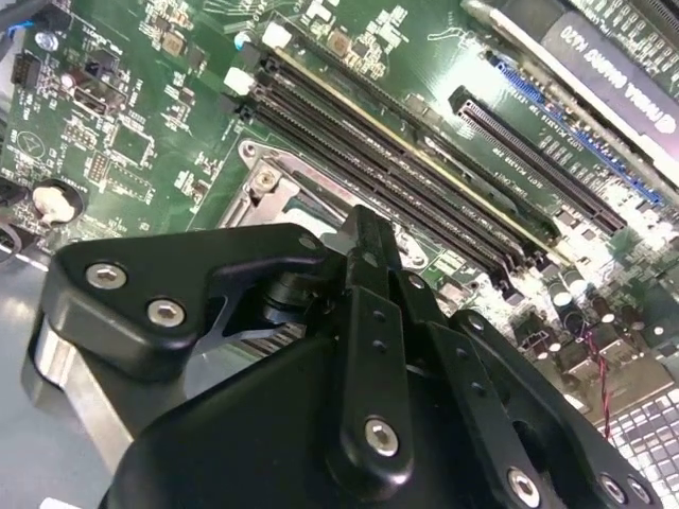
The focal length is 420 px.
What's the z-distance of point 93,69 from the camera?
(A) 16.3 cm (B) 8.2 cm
(A)

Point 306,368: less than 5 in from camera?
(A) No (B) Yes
(B)

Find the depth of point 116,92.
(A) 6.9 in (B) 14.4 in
(A)

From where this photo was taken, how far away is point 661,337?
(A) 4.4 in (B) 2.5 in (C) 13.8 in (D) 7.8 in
(D)

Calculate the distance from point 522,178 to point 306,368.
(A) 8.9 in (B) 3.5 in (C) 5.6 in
(C)

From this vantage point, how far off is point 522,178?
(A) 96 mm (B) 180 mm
(B)

